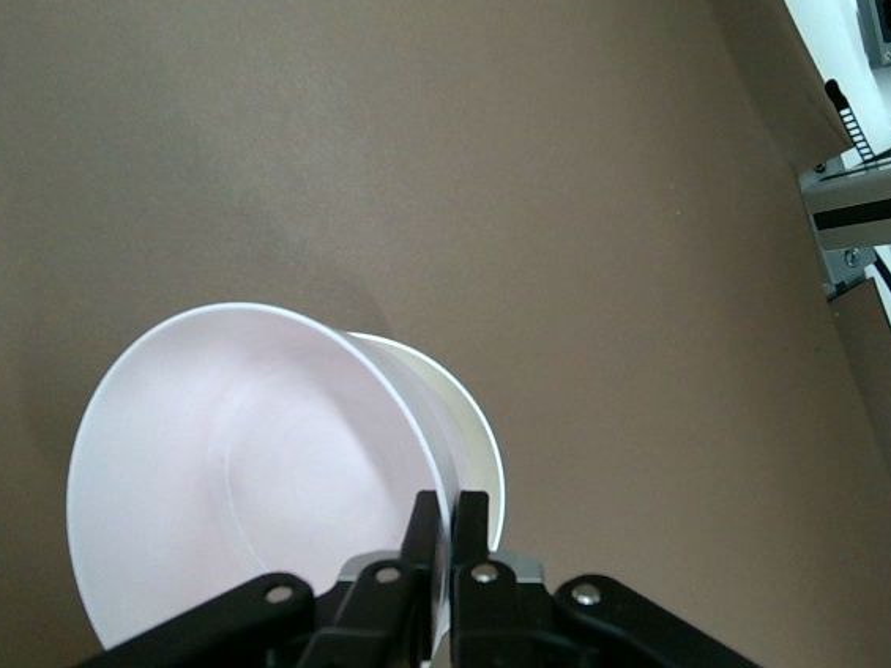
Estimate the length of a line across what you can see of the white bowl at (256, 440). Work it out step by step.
Actual size: about 15.1 cm
Edge pixels: (67, 500), (468, 396)
Apparent size = sqrt((468 - 67)^2 + (500 - 396)^2) = 414 px
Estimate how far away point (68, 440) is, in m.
0.227
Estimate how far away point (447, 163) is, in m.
0.282
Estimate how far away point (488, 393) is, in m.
0.284
